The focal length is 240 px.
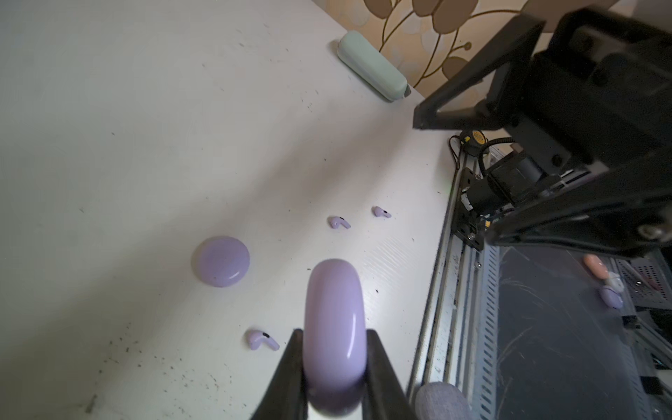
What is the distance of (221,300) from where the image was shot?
0.797 feet

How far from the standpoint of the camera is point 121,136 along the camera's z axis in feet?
0.898

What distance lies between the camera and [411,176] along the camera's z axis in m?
0.466

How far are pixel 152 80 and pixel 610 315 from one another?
3.229 ft

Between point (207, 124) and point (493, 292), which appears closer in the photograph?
point (207, 124)

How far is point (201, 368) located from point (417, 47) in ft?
2.556

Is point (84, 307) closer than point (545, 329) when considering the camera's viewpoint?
Yes

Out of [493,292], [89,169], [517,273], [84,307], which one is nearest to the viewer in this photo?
[84,307]

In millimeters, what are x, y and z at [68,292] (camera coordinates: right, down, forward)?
(-228, 67, 200)

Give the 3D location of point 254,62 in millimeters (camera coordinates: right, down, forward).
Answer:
(-146, -247, 424)

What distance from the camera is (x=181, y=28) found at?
388 millimetres

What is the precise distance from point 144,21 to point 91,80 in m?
0.144

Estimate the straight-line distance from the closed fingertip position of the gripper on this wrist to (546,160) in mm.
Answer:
173

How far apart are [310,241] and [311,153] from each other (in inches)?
5.66

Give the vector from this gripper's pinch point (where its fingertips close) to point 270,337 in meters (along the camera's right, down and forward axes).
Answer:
(-0.067, 0.073, 0.147)

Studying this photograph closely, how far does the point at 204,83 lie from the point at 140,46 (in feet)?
0.313

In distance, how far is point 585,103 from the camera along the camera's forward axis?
0.429ft

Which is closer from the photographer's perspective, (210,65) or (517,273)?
(210,65)

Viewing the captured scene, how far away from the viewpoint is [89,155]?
251mm

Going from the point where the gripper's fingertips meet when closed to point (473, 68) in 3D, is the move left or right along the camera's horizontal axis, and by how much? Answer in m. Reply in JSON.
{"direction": "right", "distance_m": 0.083}

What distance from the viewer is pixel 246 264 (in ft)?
0.833

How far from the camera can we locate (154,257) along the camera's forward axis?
23.5 cm

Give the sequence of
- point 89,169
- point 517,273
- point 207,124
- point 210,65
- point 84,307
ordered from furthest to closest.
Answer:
1. point 517,273
2. point 210,65
3. point 207,124
4. point 89,169
5. point 84,307

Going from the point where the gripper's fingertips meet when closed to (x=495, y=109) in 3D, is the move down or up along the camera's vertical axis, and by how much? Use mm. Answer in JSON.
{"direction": "up", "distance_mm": 116}

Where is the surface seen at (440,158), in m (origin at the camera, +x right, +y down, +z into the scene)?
(0.242, -0.109, 0.542)

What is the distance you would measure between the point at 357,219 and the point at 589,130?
261mm

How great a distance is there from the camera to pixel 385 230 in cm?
37.7
